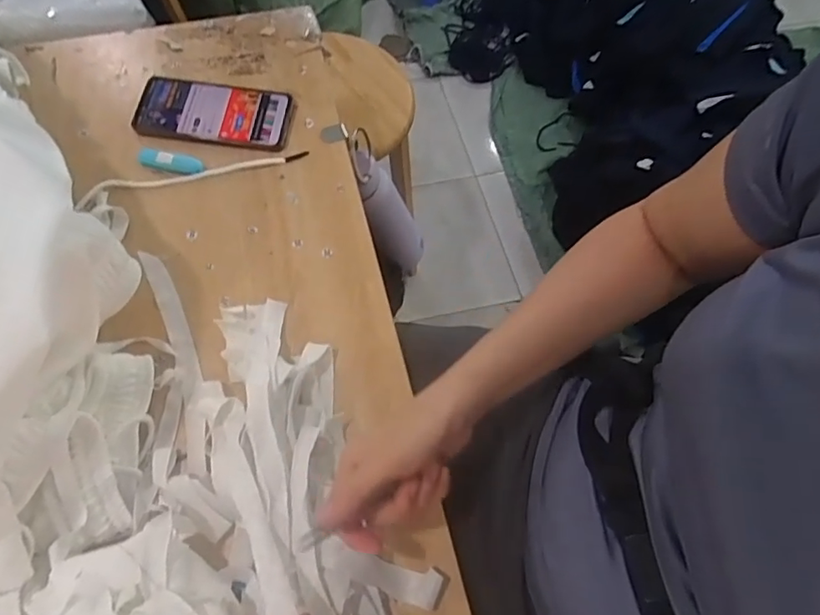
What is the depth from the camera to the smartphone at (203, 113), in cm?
60.4
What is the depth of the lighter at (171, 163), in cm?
57.4
